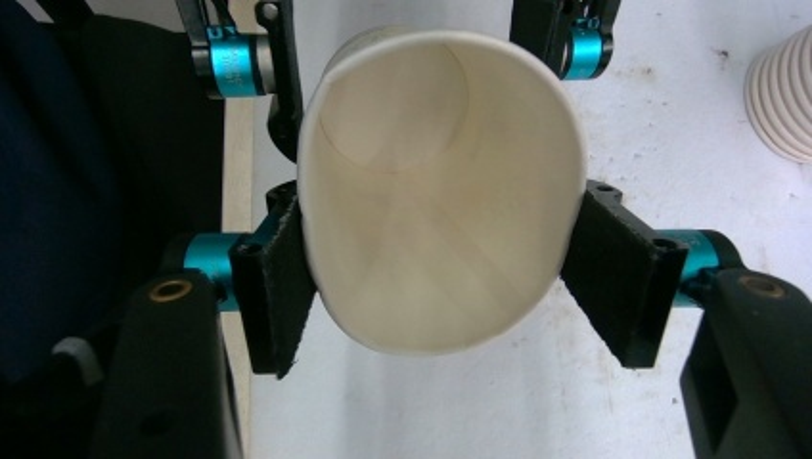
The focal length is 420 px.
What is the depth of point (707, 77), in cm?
23.3
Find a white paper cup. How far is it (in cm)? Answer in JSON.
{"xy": [441, 140], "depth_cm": 14.2}
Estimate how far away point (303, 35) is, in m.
0.210
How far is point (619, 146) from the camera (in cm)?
21.9
